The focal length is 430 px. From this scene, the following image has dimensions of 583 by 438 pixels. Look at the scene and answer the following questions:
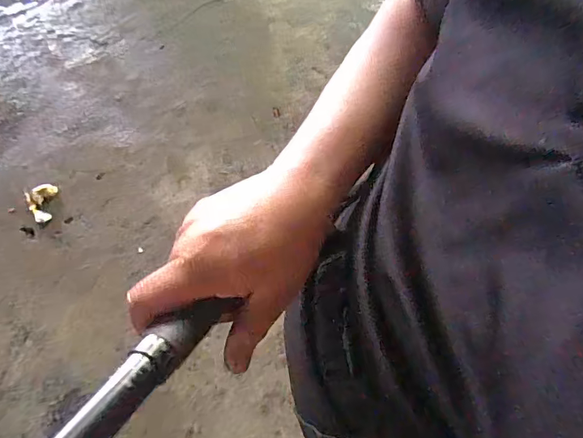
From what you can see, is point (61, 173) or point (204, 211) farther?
point (61, 173)

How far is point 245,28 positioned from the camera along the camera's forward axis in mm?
1737

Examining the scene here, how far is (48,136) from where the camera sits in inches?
65.23

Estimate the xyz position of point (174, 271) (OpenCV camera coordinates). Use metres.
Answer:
(-0.068, 0.030, 0.268)

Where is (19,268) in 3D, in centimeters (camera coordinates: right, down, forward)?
(-87.0, 15.3, 152.6)

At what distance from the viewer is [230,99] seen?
1674mm

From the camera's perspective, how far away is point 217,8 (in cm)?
178.2

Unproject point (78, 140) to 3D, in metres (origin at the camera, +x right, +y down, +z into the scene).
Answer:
(-0.759, -0.288, 1.640)

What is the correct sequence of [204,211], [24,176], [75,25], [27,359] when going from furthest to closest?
[75,25], [24,176], [27,359], [204,211]

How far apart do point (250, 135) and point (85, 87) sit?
2.153 ft

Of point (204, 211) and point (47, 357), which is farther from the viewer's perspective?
point (47, 357)

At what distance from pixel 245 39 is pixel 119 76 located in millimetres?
503

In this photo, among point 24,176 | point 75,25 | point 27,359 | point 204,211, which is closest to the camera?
point 204,211

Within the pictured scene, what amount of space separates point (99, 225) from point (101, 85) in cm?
55.1

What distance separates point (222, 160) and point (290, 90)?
391 millimetres

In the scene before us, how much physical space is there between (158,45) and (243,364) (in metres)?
1.723

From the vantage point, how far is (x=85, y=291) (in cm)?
154.6

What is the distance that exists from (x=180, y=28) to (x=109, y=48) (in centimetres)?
28.6

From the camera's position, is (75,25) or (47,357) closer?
(47,357)

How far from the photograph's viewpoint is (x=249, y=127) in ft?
5.384

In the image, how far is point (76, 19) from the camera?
1811 mm

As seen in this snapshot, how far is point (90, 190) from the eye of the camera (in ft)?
5.218

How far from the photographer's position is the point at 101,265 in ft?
5.162
